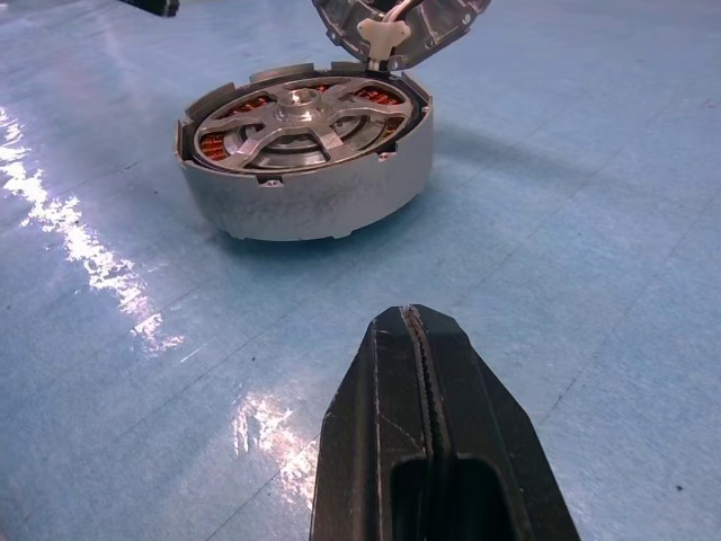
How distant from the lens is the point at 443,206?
0.562 feet

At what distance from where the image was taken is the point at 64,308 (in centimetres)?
15.6

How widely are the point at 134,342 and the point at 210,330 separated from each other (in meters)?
0.025

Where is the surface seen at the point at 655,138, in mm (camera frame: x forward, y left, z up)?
(188, -128, 56)

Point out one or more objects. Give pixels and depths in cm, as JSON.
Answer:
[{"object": "motor housing", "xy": [316, 203], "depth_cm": 13.6}]

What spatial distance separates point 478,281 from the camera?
142 millimetres

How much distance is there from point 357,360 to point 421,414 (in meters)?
0.019

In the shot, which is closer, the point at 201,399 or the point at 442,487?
the point at 442,487

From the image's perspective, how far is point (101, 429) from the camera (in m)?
0.121

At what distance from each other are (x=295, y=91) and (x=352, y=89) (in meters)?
0.023

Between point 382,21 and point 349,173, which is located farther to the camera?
point 382,21

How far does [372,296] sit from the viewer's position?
143mm

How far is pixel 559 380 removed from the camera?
115mm

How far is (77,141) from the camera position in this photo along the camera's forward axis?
9.99 inches

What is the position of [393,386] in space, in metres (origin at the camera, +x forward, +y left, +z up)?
(0.068, -0.006, -0.018)

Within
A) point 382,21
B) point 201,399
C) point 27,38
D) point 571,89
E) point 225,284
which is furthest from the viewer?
point 27,38

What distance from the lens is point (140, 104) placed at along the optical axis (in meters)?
0.284

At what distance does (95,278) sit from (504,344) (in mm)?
145
